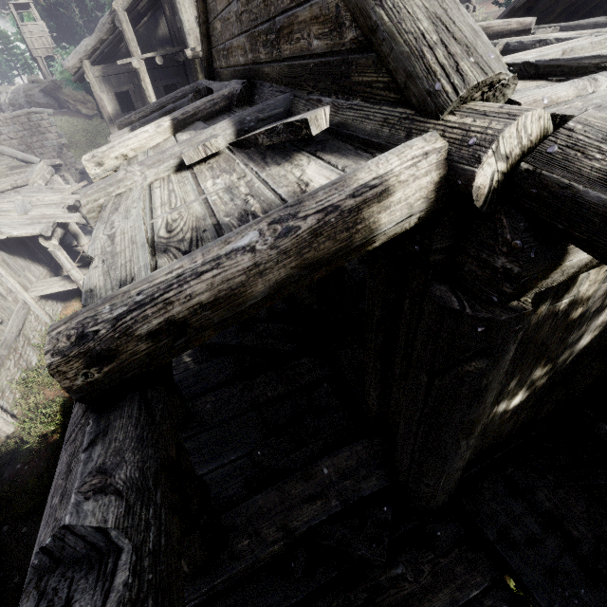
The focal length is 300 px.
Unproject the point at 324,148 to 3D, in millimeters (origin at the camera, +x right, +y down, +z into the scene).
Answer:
(159, -1155, 2260)

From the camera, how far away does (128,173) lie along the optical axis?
2.96m

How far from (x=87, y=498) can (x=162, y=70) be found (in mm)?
20342

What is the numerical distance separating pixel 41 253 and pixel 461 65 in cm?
1819

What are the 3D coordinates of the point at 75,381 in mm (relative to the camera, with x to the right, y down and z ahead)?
(-985, 338, 1311)

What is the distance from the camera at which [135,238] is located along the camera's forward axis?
1.99m

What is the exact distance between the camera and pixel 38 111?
864 inches

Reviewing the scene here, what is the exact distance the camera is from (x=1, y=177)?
661 inches

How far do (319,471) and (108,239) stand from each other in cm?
285

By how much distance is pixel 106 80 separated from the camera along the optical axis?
1511 cm

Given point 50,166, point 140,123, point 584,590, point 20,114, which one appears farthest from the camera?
point 20,114

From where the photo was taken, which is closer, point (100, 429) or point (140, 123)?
point (100, 429)

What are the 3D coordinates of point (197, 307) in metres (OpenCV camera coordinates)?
(-0.48, 0.02, 1.36)

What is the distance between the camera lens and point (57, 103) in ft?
144

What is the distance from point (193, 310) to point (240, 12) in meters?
4.75

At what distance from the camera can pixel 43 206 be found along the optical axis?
12.4 meters

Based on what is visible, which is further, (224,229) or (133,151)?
(133,151)

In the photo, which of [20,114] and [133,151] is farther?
[20,114]

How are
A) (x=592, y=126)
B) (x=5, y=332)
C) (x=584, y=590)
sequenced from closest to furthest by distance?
(x=592, y=126) → (x=584, y=590) → (x=5, y=332)

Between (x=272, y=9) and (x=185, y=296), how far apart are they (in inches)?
135

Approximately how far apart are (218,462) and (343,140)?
3526 millimetres

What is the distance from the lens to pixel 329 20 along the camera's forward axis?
2238 millimetres

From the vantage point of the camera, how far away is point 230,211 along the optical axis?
196 cm
